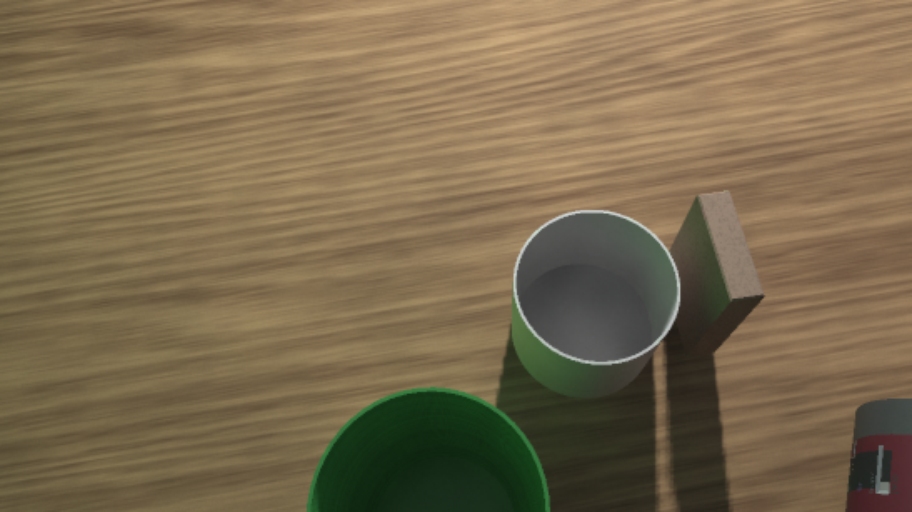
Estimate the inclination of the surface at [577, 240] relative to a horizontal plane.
90 degrees.
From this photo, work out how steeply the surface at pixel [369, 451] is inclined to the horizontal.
87 degrees.
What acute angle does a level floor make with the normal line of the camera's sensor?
66 degrees.
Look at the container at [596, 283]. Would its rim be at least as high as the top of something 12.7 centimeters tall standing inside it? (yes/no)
No.
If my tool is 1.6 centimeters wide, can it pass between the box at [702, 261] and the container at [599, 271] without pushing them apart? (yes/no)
No.
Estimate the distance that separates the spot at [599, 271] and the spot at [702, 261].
7.2 centimeters.
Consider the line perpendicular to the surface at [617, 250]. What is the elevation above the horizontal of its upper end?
0 degrees.
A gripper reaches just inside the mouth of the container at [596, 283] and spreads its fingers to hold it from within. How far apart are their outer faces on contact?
6.9 centimeters.
